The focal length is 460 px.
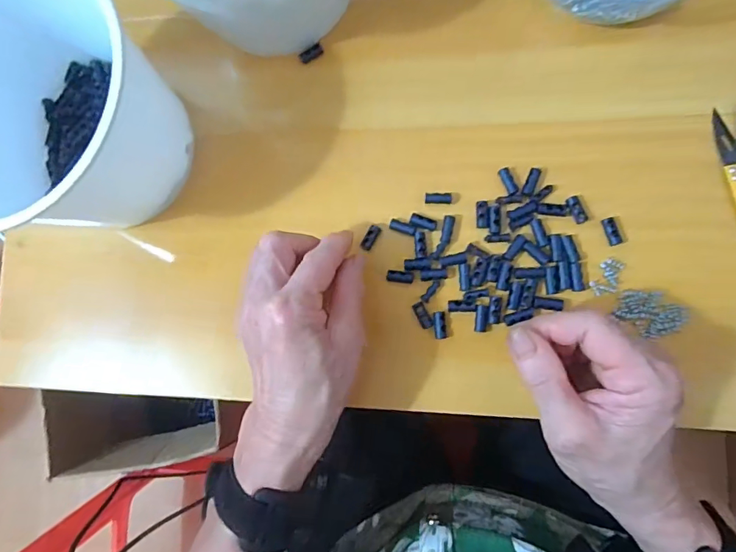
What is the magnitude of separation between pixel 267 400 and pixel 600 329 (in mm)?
182

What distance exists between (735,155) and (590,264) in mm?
111

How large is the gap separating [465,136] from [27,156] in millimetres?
328

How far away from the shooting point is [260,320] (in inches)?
9.81

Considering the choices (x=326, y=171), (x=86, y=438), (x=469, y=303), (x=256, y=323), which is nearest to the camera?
(x=256, y=323)

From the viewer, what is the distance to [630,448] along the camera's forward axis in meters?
0.229

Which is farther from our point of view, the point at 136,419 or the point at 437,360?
the point at 136,419

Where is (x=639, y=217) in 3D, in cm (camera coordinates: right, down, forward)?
(17.5, -3.8, 30.0)

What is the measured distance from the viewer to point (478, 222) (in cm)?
31.1

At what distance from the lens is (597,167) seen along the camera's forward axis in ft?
1.012

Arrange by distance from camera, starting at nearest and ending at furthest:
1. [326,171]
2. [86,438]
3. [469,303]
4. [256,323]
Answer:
[256,323] < [469,303] < [326,171] < [86,438]

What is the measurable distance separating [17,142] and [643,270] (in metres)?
0.448

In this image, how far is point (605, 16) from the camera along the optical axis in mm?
298

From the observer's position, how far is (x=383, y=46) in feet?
1.148

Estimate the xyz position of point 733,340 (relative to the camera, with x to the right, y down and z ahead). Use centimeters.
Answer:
(22.4, 3.9, 28.4)

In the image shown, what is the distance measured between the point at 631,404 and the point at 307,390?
163 millimetres

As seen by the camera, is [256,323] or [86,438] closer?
[256,323]

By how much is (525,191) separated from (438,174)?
0.060 m

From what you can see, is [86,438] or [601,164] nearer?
[601,164]

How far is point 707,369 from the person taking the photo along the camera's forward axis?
28.8 cm

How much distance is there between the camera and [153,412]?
770 mm

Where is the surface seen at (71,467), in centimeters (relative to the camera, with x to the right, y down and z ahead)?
(-43.0, 27.8, 67.3)

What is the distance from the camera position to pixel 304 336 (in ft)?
0.808
